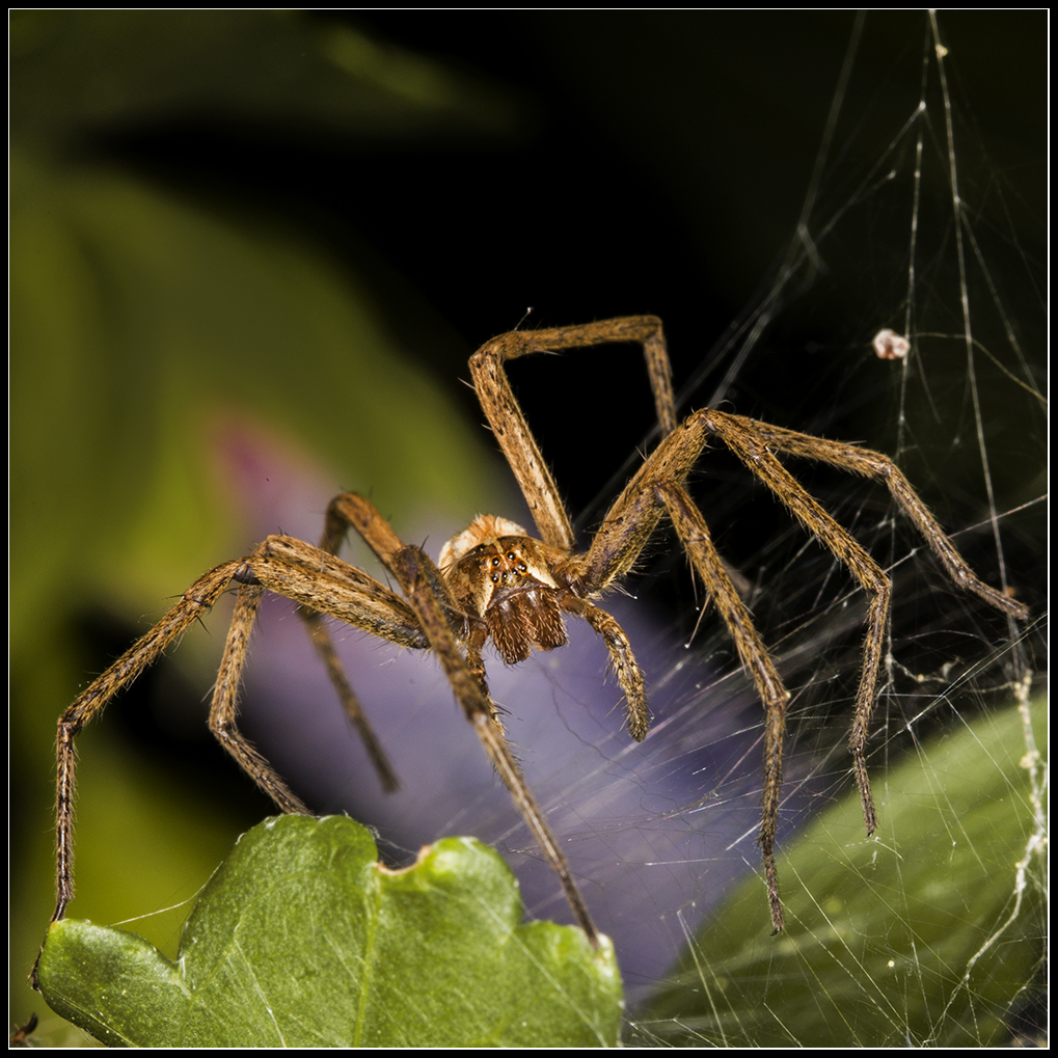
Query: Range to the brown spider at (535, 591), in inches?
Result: 1.6 in
